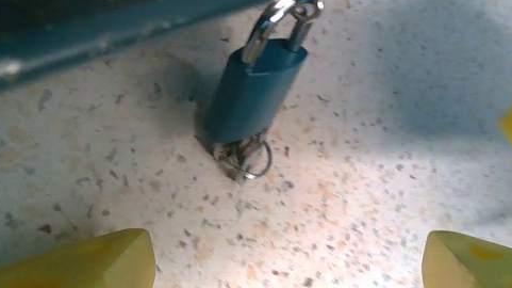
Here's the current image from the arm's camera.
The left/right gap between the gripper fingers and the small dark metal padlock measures 6mm to the left.
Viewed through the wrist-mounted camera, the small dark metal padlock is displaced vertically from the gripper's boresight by 35mm up.
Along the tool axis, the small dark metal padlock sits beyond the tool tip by 21mm.
